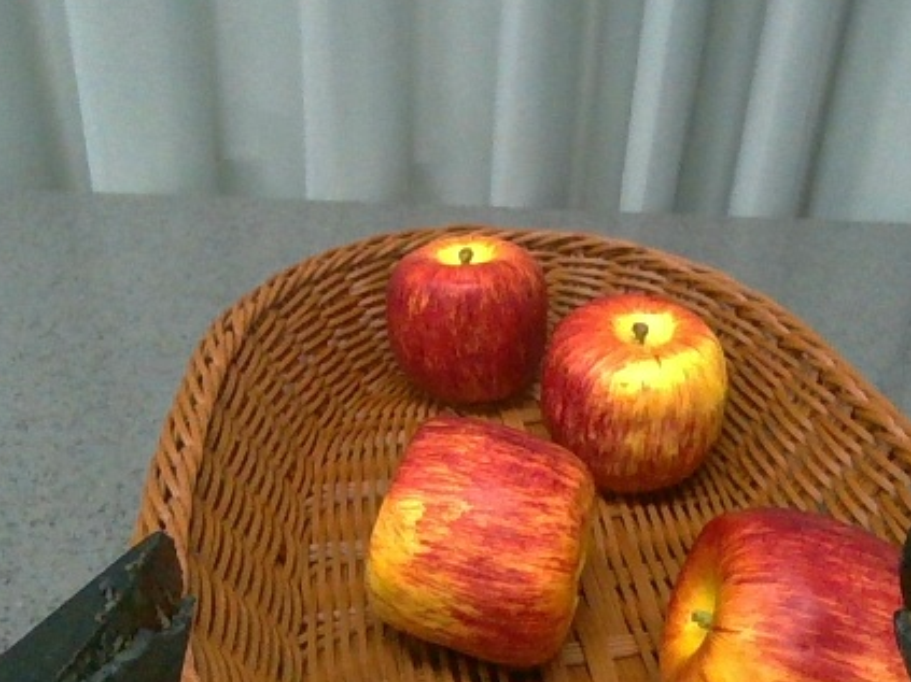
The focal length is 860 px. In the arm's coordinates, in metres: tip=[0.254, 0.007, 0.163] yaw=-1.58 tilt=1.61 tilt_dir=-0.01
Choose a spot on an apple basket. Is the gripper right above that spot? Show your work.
Apple basket: pixel (225, 435)
Spot straight below the gripper: below the image
Error right in the image ≈ -0.082 m
Error up in the image ≈ 0.169 m
Image right, in the arm's axes = (cos(yaw), sin(yaw)) = (cos(-1.58), sin(-1.58)) = (-0.009, -1.000)
Image up, in the arm's axes = (-sin(yaw), cos(yaw)) = (1.000, -0.009)
Move = error right × image right + error up × image up = -0.082 × (-0.009, -1.000) + 0.169 × (1.000, -0.009) = (0.170, 0.080) m
Target = tip + move = (0.254, 0.007) + (0.170, 0.080) = (0.424, 0.087) m
Distance to move = √(0.170² + 0.080²) = 0.188 m
Lined up (within 0.02 m)? 0.188 ≥ 0.02, so no
